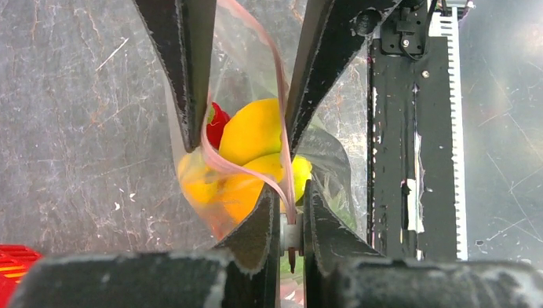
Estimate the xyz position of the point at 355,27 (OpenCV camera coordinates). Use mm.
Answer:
(25, -37, 97)

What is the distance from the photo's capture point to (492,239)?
43.7 centimetres

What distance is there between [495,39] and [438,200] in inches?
10.29

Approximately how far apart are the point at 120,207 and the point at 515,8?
0.657 metres

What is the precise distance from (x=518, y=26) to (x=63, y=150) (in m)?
0.703

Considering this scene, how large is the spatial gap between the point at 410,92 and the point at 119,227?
0.456 m

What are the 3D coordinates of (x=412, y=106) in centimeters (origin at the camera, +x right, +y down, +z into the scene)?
(20.5, -6.9, 47.5)

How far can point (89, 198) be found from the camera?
1.645ft

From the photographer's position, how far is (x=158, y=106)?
513mm

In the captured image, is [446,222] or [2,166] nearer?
[446,222]

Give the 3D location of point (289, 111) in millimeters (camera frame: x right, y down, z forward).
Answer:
(8, -17, 136)

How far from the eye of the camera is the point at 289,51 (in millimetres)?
506

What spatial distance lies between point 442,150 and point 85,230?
1.676 ft

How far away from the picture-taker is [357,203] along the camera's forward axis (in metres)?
0.463

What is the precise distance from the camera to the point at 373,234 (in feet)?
1.494

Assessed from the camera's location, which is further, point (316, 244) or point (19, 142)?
point (19, 142)

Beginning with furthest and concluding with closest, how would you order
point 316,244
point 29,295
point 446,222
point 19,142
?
point 19,142 → point 446,222 → point 316,244 → point 29,295

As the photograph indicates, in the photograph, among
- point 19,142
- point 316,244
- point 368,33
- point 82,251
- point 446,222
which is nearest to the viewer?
point 316,244

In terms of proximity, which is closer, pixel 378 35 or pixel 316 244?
pixel 316 244

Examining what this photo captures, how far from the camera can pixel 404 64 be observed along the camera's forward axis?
1.592 feet

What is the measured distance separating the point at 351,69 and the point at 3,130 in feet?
1.721

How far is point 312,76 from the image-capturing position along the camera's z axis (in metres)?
0.114

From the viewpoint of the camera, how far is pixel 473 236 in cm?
44.0
